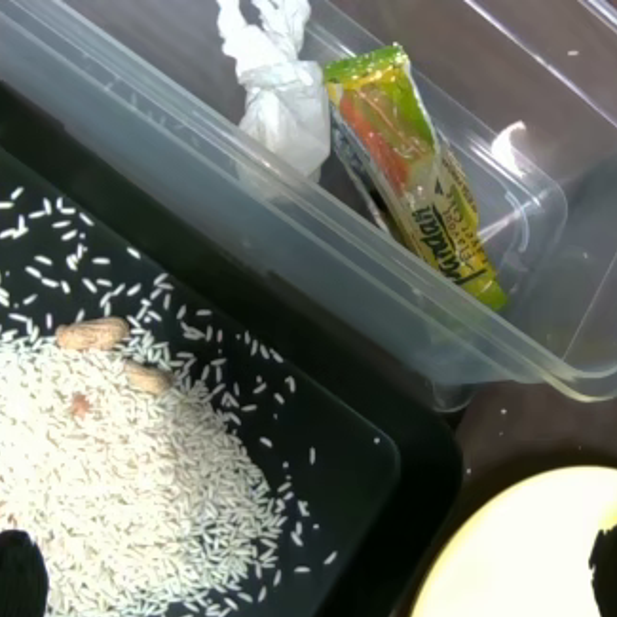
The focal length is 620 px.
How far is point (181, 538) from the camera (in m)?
0.247
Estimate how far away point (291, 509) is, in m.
0.262
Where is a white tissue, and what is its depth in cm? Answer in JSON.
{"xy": [285, 120], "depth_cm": 25.1}
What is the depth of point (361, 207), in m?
0.283
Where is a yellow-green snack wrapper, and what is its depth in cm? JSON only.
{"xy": [409, 164], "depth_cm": 27.7}
